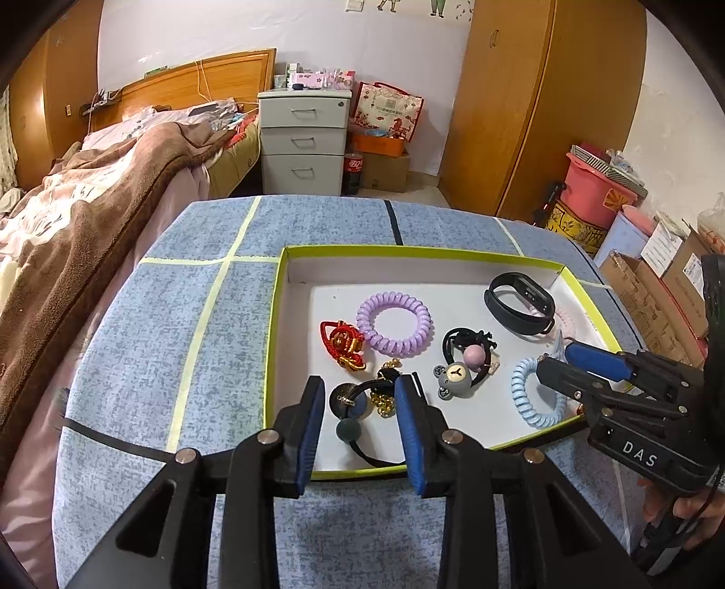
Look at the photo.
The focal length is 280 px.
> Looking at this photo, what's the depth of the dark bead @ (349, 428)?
about 13.2 cm
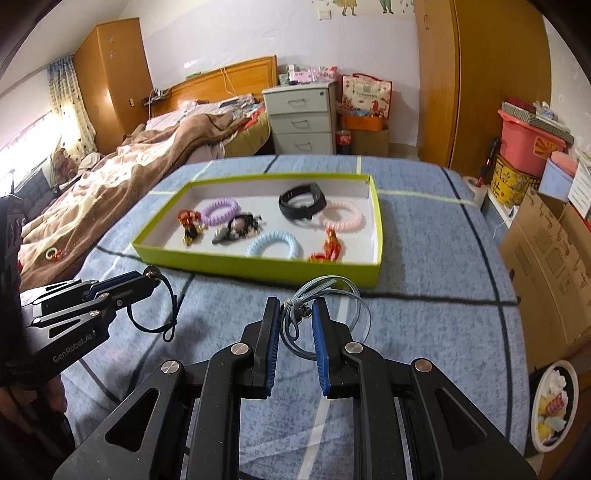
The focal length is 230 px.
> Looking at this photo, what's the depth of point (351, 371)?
about 6.9 cm
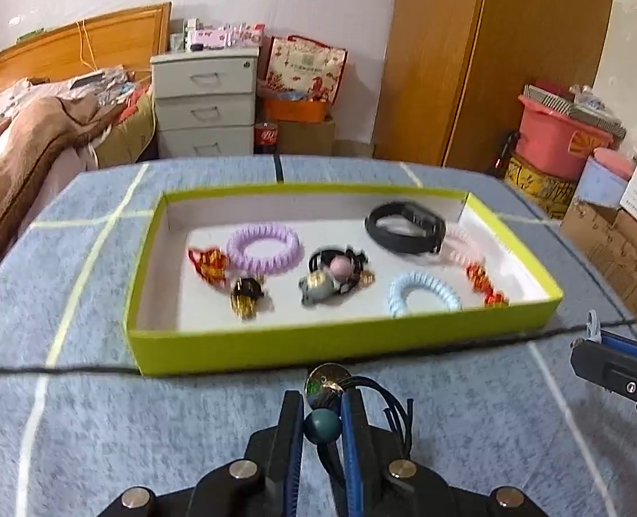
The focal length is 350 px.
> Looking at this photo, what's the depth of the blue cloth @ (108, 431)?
about 13.1 cm
